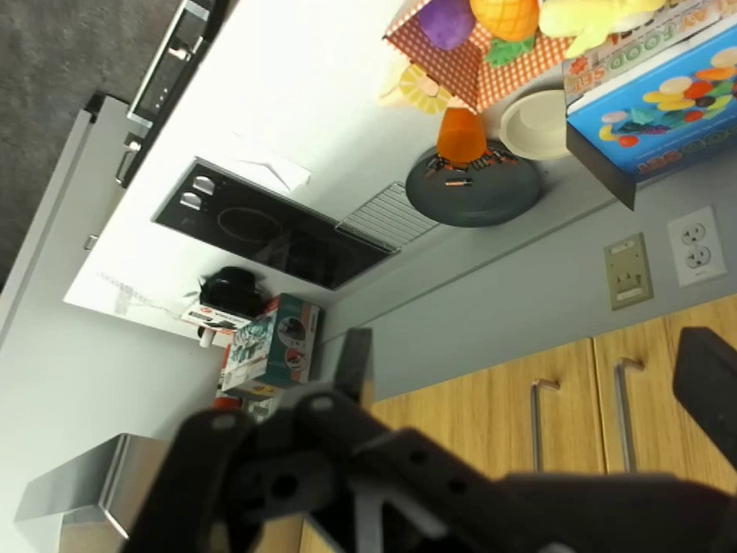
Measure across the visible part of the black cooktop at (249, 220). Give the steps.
Real span ≈ 49.0 cm
Endpoints: (175, 191), (369, 268)
Span in the image = √((369 - 175)² + (268 - 191)²) = 209 px
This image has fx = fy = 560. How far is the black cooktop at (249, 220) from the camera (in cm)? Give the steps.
Depth = focal length × real span / span in the image = 560 × 49.0 / 209 = 131.3 cm
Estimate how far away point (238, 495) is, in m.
0.099
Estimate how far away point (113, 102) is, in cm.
221.6
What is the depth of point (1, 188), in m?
2.818
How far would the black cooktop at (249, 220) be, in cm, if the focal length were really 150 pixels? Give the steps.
Depth = focal length × real span / span in the image = 150 × 49.0 / 209 = 35.2 cm
